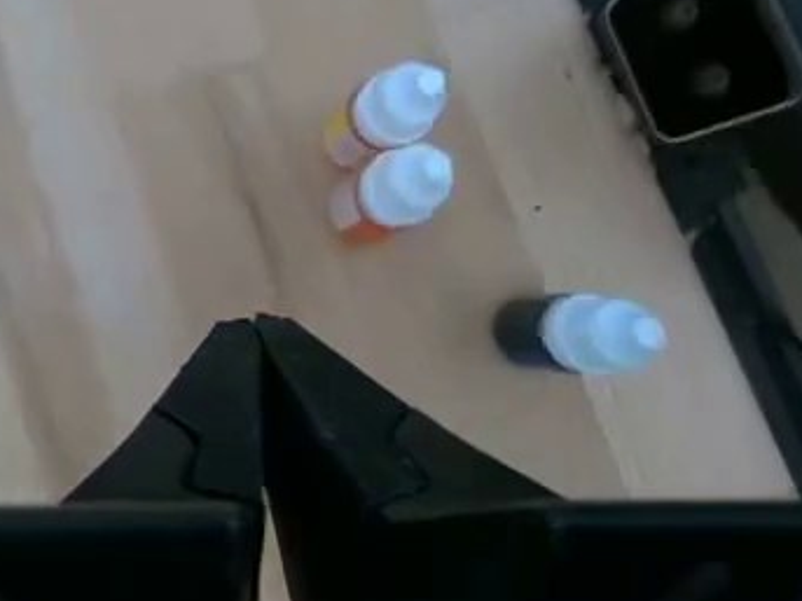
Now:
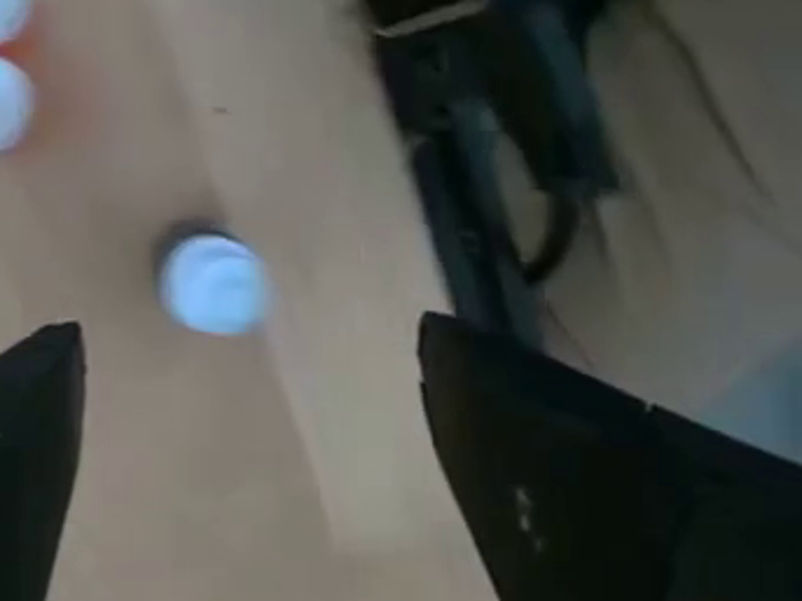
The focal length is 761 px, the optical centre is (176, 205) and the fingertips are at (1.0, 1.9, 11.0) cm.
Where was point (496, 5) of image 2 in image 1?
out of view
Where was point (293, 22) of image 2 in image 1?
[585, 139]
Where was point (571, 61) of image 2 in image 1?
out of view
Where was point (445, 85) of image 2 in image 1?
[712, 186]
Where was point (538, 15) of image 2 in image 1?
out of view
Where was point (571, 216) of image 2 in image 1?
out of view
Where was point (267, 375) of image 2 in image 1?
[591, 424]
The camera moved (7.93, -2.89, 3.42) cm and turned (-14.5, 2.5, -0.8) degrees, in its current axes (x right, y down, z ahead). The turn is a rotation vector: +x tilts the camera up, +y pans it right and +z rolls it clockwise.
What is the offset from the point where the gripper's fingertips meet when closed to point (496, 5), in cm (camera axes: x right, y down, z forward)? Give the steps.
Match in image 1: out of view, so can't triangulate
Depth: about 12.5 cm
Right of the camera = (x - centre x) * depth / focal length = (496 - 176) * 12.5 / 761 = 5.3 cm
Down from the camera = (y - centre y) * depth / focal length = (5 - 205) * 12.5 / 761 = -3.3 cm
From the fingertips = (right, down, depth) - fingertips = (5.3, -3.3, 12.5) - (1.0, 1.9, 11.0) = (4.3, -5.2, 1.5) cm
Between the fingers? no
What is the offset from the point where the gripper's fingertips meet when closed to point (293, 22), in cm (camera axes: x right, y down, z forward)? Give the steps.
Match in image 1: (585, 139)
Lens distortion: small
Without the rotation = (585, 139) rotated by (14.5, -2.5, 0.8) degrees = (566, -54)
Shift in x = 566 - 293 = 273 px
Pixels from centre = 566 - 176 = 390 px
Depth = (focal length * move right - pixels from centre * move ahead) / shift = (761 * 7.93 - 390 * 3.42) / 273 = (6034.73 - 1333.8) / 273 = 4700.93 / 273 = 17.2 cm
Right of the camera = (x - centre x) * depth / focal length = (293 - 176) * 17.2 / 761 = 2.6 cm
Down from the camera = (y - centre y) * depth / focal length = (22 - 205) * 17.2 / 761 = -4.1 cm
From the fingertips = (right, down, depth) - fingertips = (2.6, -4.1, 17.2) - (1.0, 1.9, 11.0) = (1.6, -6.0, 6.2) cm
Between the fingers? no
